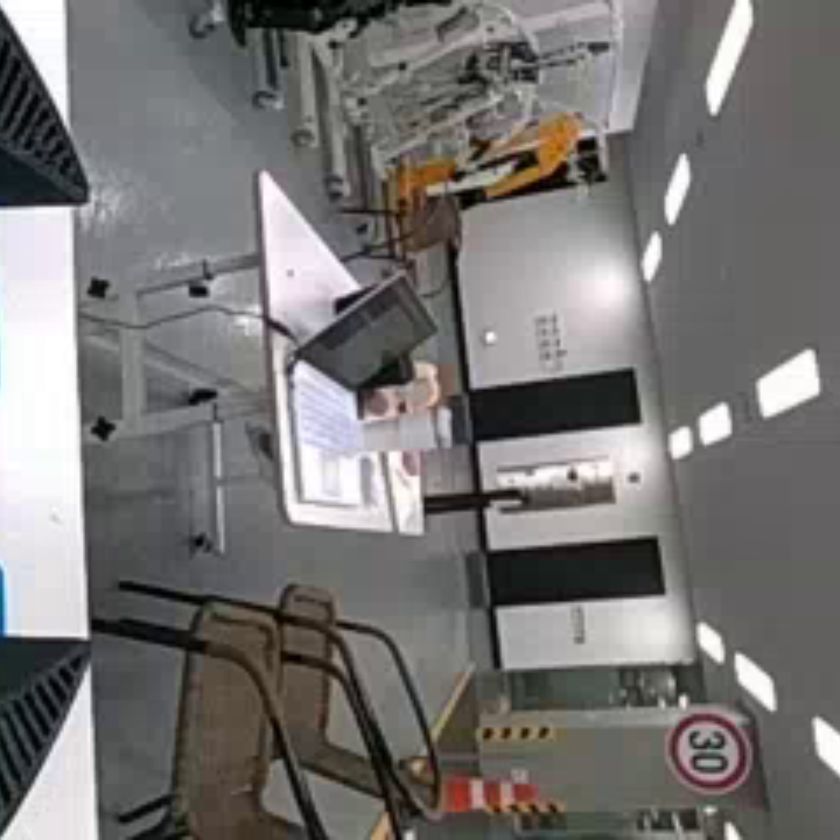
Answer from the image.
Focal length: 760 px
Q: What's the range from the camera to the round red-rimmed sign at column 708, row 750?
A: around 434.9cm
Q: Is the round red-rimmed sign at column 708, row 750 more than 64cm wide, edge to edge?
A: no
